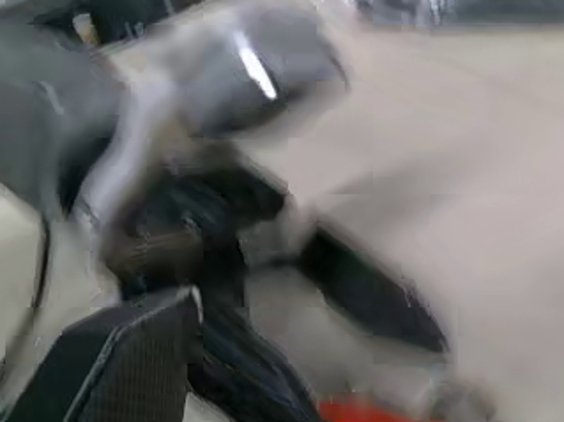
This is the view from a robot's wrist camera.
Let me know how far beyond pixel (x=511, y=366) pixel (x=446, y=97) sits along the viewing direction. 19.0cm
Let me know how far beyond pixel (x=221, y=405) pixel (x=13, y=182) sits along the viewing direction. 8.7cm
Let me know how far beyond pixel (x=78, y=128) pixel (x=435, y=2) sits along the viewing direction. 20.9cm
